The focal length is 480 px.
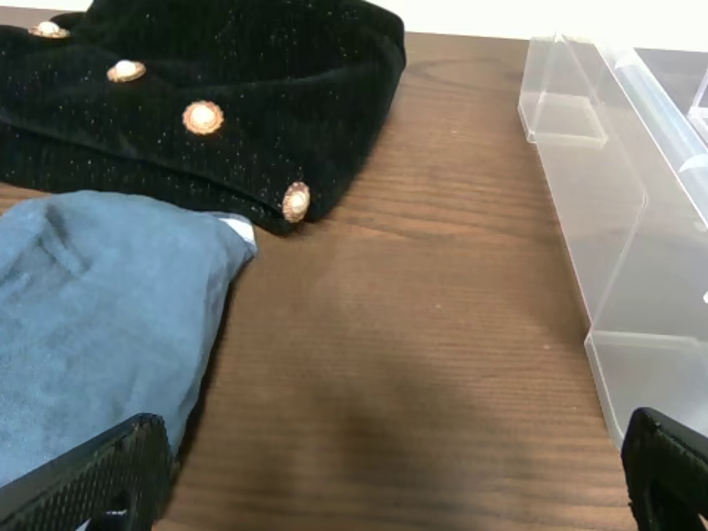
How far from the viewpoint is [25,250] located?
21.5 centimetres

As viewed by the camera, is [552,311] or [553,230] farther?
[553,230]

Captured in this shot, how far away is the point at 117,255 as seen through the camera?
0.779ft

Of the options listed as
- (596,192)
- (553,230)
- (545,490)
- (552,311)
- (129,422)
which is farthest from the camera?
(553,230)

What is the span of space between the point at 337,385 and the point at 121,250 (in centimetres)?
12.5

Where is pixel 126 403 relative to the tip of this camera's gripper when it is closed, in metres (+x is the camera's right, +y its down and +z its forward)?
(-0.096, 0.021, 0.100)

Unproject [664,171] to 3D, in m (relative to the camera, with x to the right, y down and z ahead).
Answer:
(0.121, -0.037, 0.178)

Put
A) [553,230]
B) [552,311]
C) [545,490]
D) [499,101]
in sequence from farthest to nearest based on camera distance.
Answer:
[499,101] > [553,230] > [552,311] > [545,490]

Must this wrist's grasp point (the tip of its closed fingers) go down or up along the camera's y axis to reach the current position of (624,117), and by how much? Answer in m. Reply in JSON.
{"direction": "up", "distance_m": 0.102}

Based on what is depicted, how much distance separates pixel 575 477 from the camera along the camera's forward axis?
0.703 feet

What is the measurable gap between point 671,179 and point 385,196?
20.1cm

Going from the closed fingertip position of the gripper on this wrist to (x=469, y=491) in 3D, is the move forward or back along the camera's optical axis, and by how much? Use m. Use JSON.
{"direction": "forward", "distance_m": 0.116}

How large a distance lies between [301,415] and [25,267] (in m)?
0.14

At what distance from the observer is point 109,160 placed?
1.014 feet

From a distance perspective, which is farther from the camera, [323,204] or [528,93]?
[528,93]

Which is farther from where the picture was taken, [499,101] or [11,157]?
[499,101]

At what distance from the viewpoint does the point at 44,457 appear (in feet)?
0.55

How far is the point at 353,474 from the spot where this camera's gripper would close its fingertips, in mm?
135

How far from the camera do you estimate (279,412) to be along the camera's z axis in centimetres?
23.6

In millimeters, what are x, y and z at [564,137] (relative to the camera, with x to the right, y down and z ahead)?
(141, -85, 311)

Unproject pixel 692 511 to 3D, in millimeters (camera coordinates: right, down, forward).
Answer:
(51, 37, 68)

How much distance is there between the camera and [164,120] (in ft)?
0.96

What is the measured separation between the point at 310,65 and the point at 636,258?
0.901 feet

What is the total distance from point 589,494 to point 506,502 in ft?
0.13

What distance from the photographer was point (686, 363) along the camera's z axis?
0.576ft

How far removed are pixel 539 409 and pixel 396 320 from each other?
89 mm

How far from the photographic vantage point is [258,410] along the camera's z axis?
23.6 centimetres
